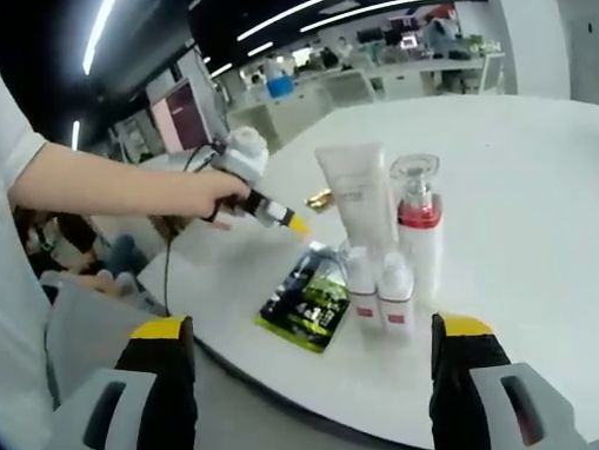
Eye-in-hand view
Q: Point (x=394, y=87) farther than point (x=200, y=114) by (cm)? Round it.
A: 137 cm.
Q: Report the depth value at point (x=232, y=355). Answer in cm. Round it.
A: 29 cm.
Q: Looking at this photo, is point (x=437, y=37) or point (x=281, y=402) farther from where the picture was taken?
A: Point (x=437, y=37).
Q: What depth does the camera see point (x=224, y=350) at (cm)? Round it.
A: 29 cm.
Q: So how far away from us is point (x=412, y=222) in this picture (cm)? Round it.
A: 19 cm.
